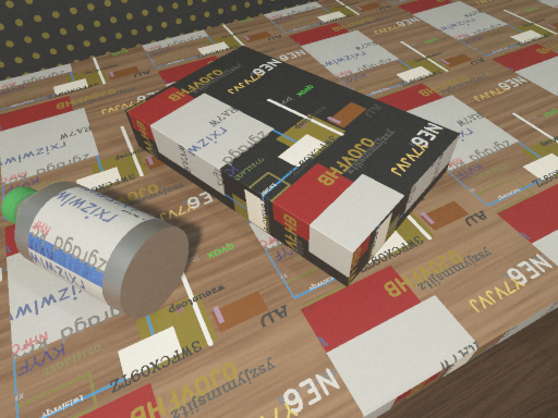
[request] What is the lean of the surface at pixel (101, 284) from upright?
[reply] 28°.
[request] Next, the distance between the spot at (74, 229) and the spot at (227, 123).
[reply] 15.9 centimeters.
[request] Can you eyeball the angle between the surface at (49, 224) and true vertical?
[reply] 63°.
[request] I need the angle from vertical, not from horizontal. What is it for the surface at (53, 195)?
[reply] 83°.
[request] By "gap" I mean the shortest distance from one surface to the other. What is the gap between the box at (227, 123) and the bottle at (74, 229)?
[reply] 5.8 centimeters.
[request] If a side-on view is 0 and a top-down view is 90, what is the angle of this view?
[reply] 48°.
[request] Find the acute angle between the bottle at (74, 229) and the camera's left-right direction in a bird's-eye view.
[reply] 28°.
